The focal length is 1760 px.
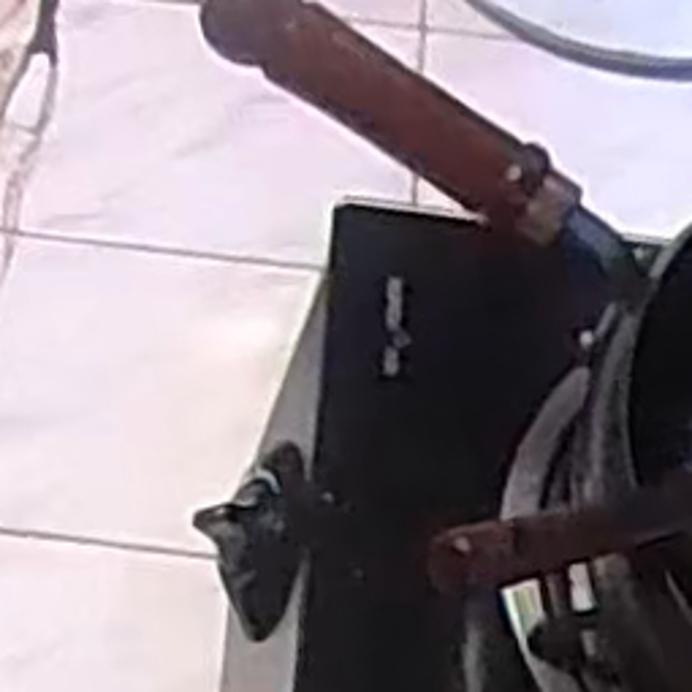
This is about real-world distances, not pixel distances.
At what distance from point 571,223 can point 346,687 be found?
0.619 feet

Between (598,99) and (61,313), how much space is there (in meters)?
0.288

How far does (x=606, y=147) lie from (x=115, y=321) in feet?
0.854

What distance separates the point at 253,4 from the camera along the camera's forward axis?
601 millimetres

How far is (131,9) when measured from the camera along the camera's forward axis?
2.805 feet

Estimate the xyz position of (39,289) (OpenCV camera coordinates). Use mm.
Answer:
(-139, -26, 792)

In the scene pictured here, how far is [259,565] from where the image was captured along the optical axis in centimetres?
68.4

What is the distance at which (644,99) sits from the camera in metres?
0.879

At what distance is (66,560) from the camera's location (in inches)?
28.72

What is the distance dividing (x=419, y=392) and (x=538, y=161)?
5.44 inches

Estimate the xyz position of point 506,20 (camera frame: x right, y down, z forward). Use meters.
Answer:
(0.079, -0.161, 0.883)

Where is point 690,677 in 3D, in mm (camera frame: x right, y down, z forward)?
(108, 104, 568)

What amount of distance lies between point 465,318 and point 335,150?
0.147m

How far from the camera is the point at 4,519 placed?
2.405 ft

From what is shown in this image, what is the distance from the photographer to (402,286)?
0.722 metres

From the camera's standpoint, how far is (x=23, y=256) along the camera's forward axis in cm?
79.5

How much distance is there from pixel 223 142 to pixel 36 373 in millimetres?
149

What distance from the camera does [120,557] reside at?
0.733 m
